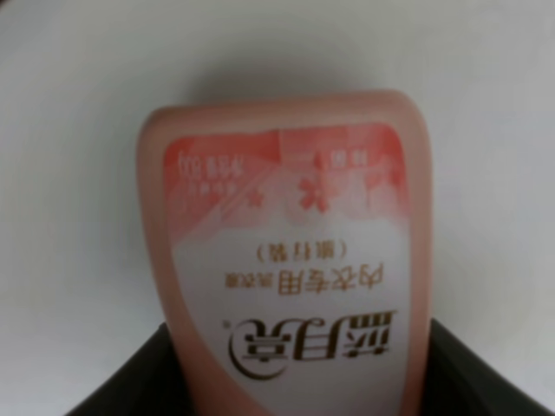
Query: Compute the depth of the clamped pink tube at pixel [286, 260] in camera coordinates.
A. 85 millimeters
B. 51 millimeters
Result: A.
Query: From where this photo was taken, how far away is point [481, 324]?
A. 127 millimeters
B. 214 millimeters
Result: A.
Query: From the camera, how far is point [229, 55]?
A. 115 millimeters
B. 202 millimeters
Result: A.
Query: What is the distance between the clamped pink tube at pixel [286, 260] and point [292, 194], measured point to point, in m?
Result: 0.011 meters.
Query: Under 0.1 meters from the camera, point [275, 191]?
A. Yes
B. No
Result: A.
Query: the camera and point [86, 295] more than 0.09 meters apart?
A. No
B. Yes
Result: B.
